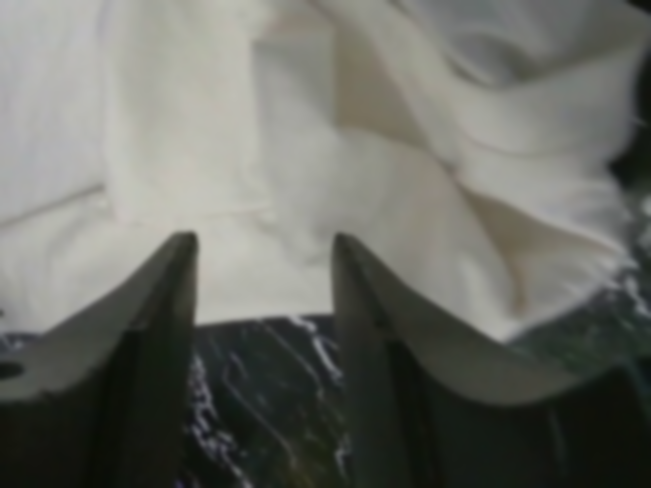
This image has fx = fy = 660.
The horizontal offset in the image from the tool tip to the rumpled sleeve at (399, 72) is 0.044 m to the right.
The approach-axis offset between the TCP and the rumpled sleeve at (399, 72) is 0.079 m.
